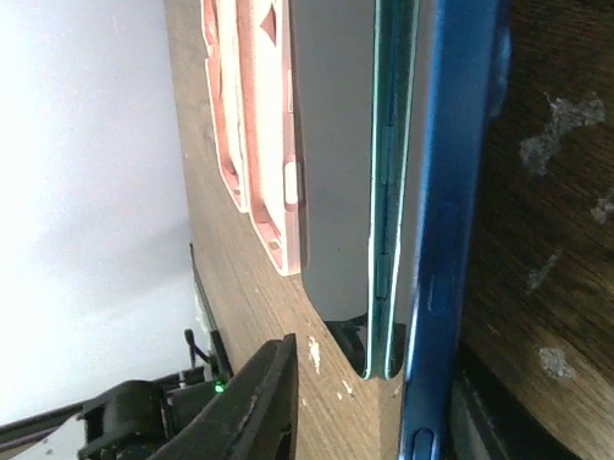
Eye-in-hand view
Operator: Determine the axial distance between the fingertips and the pink phone case at pixel column 266, row 198. Measure in meters. Leave out the unit.
Robot: 0.176
Operator: lateral/vertical alignment correction for the blue phone at pixel column 462, row 49
Measure in meters.
Robot: 0.011 to the right, 0.062 up
Operator: Is the pink phone case at pixel column 266, row 198 found on the right side of the jaws from the camera's view? Yes or no?
Robot: no
